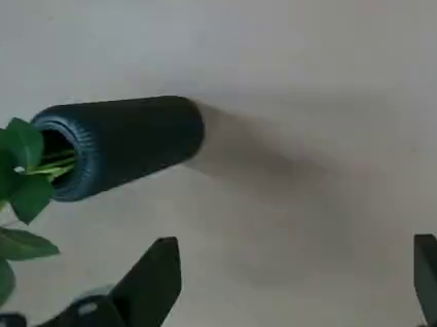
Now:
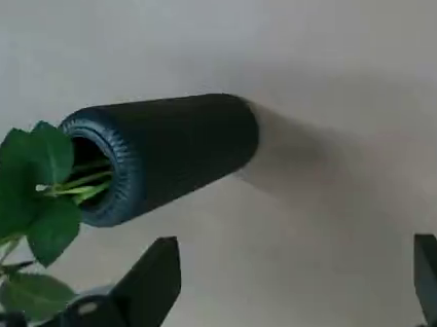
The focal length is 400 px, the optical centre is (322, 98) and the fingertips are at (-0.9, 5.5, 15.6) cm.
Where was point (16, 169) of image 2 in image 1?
out of view
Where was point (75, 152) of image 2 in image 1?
[45, 142]
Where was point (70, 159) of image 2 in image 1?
[41, 147]
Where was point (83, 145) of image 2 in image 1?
[51, 137]
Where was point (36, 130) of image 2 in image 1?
[10, 125]
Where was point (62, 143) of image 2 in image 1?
[34, 135]
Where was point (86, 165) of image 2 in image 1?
[55, 153]
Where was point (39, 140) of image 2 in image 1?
[14, 133]
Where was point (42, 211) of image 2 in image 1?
[20, 183]
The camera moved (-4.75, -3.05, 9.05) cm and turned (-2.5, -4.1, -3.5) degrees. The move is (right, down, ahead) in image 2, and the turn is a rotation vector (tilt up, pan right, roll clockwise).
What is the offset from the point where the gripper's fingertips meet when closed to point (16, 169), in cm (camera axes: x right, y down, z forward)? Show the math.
Match in image 1: out of view, so can't triangulate
Depth by eye ≈ 26.2 cm
Right of the camera ≈ -20.3 cm
Down from the camera ≈ 4.7 cm
Offset = (right, down, depth) − fingertips = (-20.3, 4.7, 26.2) − (-0.9, 5.5, 15.6) = (-19.4, -0.8, 10.6) cm
Between the fingers? no
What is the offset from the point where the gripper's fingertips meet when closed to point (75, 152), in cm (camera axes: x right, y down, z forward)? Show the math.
Match in image 1: (45, 142)
Lens distortion: small
With the camera's turn undone = (45, 142) rotated by (2.5, 4.1, 3.5) degrees = (85, 108)
Shift in y = 108 − 152 = -44 px
Pixels from centre = 108 − 98 = 10 px
Depth = (focal length × move down − pixels from centre × move ahead) / shift = (400 × (-3.05) − 10 × 9.05) / (-44) = (-1220 − 90.5) / (-44) = -1310.5 / (-44) = 29.8 cm
Right of the camera ≈ -18.6 cm
Down from the camera ≈ 4.1 cm
Offset = (right, down, depth) − fingertips = (-18.6, 4.1, 29.8) − (-0.9, 5.5, 15.6) = (-17.7, -1.4, 14.2) cm
Between the fingers? no
